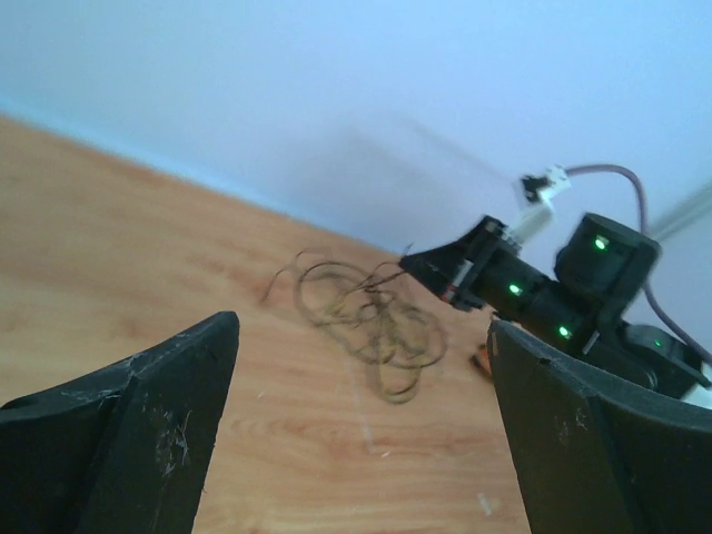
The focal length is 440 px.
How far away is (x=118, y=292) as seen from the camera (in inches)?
17.18

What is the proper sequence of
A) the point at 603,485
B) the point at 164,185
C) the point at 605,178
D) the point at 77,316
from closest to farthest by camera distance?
the point at 603,485
the point at 77,316
the point at 164,185
the point at 605,178

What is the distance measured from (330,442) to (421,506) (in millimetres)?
130

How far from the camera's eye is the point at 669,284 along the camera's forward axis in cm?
84.7

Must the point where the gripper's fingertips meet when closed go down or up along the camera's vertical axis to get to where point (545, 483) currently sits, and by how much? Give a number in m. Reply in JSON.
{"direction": "down", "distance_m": 0.032}

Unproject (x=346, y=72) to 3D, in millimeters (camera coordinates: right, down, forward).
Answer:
(-20, -247, 539)

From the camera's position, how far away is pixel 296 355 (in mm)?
518

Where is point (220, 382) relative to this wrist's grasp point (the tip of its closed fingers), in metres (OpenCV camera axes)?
(-0.043, 0.016, -0.015)

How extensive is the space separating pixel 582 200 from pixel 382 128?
43.4cm

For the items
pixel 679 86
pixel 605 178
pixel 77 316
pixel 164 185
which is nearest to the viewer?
pixel 77 316

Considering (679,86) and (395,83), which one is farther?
(679,86)

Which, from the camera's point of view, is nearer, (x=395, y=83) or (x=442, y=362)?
(x=395, y=83)

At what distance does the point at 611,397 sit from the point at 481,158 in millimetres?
651

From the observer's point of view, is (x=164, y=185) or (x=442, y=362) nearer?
(x=164, y=185)

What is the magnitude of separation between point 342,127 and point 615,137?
1.468 ft

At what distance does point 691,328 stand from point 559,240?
0.932ft

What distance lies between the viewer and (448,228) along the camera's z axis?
797 mm

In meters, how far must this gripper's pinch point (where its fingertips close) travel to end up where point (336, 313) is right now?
0.456

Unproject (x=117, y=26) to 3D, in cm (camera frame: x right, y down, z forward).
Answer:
(-26.2, -26.1, 45.8)

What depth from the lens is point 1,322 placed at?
0.360 m

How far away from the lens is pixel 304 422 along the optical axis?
0.470 m

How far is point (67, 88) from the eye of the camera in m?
0.498

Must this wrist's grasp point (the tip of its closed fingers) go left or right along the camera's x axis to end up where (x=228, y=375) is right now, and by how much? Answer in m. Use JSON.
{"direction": "left", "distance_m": 0.043}

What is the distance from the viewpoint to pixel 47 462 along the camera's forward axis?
62 mm

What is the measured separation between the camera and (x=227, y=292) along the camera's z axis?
0.515m

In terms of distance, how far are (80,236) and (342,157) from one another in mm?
350

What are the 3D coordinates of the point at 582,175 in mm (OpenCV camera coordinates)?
(383, -167, 752)
